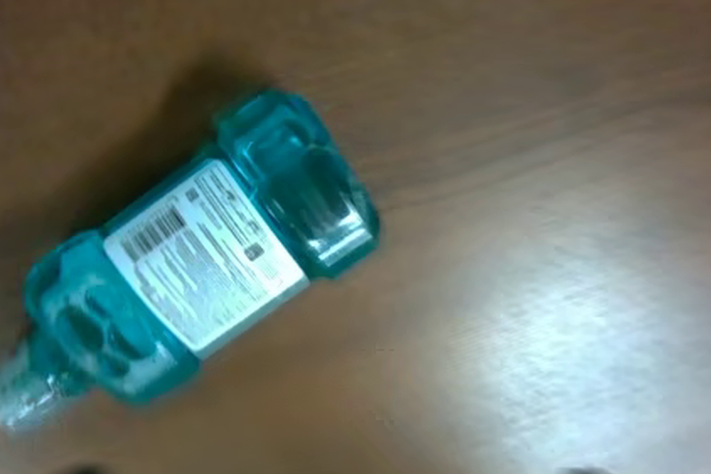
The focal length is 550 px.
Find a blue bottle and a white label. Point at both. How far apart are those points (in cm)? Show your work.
Blue bottle: at (157, 285), depth: about 21.1 cm
White label: at (197, 253), depth: about 21.3 cm
Difference across the image: about 2.0 cm
Depth difference = 21.3 - 21.1 = 0.2 cm
Distance = sqrt(difference across the image^2 + depth difference^2) = sqrt(2.0^2 + 0.2^2) = 2.0 cm
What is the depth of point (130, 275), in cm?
20.9
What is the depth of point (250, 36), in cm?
22.5
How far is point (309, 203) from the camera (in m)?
0.213
